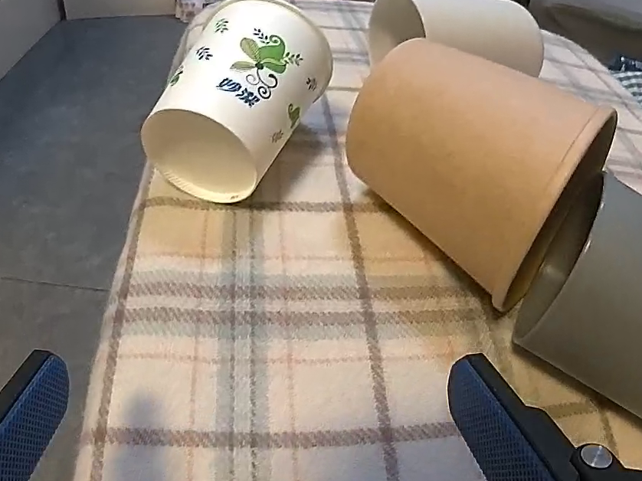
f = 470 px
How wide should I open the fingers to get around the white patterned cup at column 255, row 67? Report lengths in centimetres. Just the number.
5.6
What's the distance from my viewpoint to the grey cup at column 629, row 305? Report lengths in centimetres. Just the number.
10.7
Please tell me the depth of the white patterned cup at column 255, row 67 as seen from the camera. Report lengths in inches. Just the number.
7.3
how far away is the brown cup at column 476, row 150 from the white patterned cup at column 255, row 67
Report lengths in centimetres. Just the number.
9.3
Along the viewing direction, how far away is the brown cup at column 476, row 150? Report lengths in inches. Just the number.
5.5
